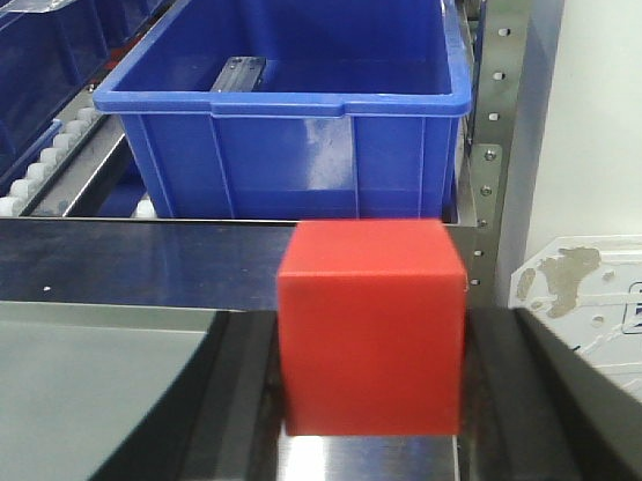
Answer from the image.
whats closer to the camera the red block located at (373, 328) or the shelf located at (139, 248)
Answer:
The red block, it seems.
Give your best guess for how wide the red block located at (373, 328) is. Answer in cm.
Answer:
Just about 3.4 centimeters.
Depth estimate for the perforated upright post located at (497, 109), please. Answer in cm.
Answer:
About 67.5 centimeters from the camera.
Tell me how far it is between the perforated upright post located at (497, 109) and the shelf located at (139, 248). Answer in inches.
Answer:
It's about 16.6 inches.
